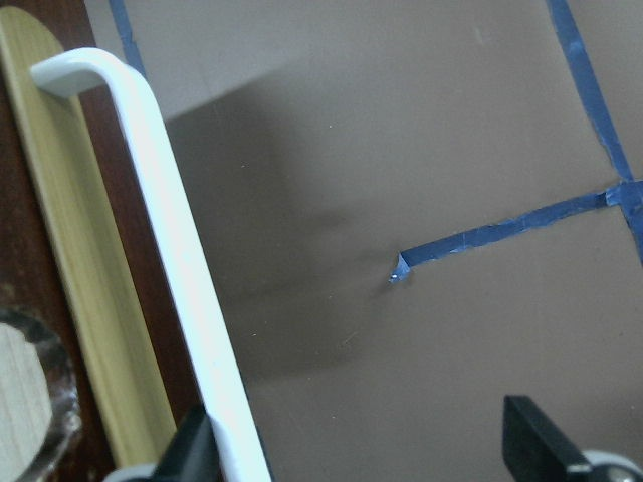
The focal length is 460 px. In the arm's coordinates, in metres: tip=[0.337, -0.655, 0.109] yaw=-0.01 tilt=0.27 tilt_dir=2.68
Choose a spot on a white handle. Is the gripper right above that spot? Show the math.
White handle: at (72, 72)
Spot straight below the gripper: (391, 347)
Offset right in the image ≈ -0.092 m
Offset up in the image ≈ 0.117 m
Image right, in the arm's axes = (cos(yaw), sin(yaw)) = (cos(-0.01), sin(-0.01)) = (1.000, -0.010)
Image up, in the arm's axes = (-sin(yaw), cos(yaw)) = (0.010, 1.000)
Move = offset right × image right + offset up × image up = -0.092 × (1.000, -0.010) + 0.117 × (0.010, 1.000) = (-0.091, 0.118) m
New position = tip + move = (0.337, -0.655) + (-0.091, 0.118) = (0.246, -0.537) m
Distance to move = √((-0.091)² + 0.118²) = 0.149 m
Lined up (within 0.02 m)? 0.149 ≥ 0.02, so no
